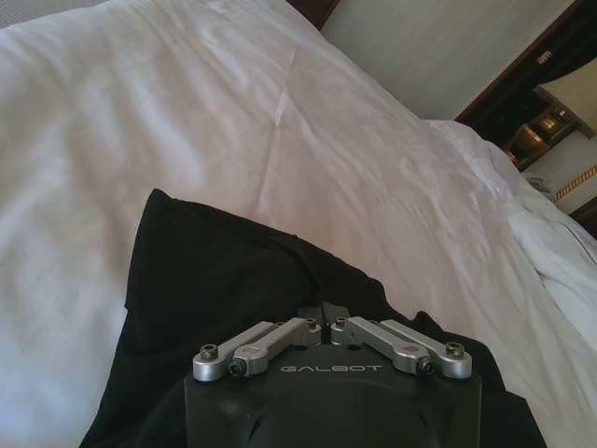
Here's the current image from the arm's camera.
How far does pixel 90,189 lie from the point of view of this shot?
27.6 cm
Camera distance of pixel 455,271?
62.5 cm
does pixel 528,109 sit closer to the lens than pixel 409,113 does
no
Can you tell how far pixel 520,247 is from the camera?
100.5 cm
